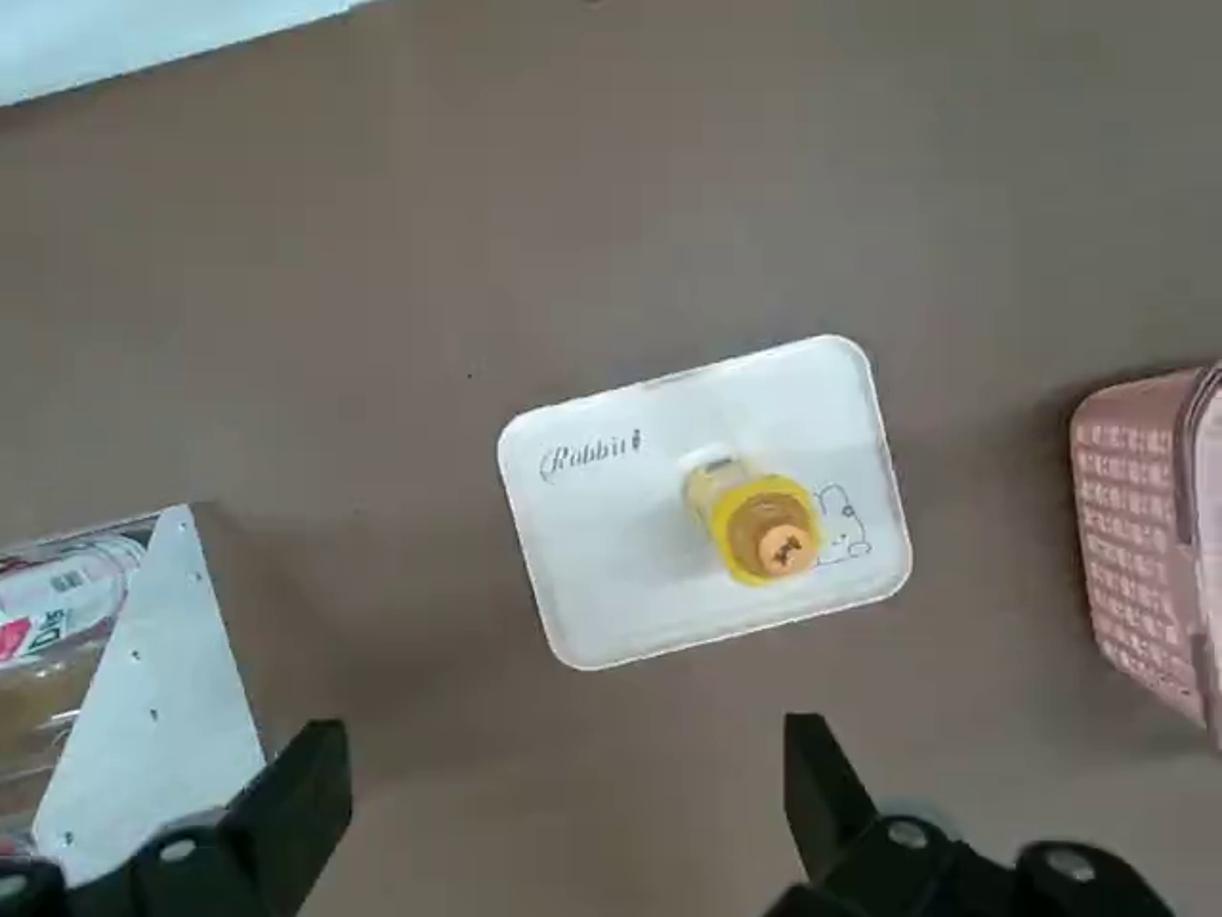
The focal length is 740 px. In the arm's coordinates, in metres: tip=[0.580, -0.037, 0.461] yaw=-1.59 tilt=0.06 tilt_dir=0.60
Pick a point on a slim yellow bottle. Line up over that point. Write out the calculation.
Slim yellow bottle: pixel (760, 520)
Going straight down, the gripper lands at: (623, 490)
Error right in the image ≈ 0.081 m
Error up in the image ≈ 0.004 m
Image right, in the arm's axes = (cos(yaw), sin(yaw)) = (cos(-1.59), sin(-1.59)) = (-0.019, -1.000)
Image up, in the arm's axes = (-sin(yaw), cos(yaw)) = (1.000, -0.019)
Move = error right × image right + error up × image up = 0.081 × (-0.019, -1.000) + 0.004 × (1.000, -0.019) = (0.002, -0.081) m
Target = tip + move = (0.580, -0.037) + (0.002, -0.081) = (0.582, -0.118) m
Distance to move = √(0.002² + (-0.081)²) = 0.081 m
Lined up already (within 0.02 m)? 0.081 ≥ 0.02, so no
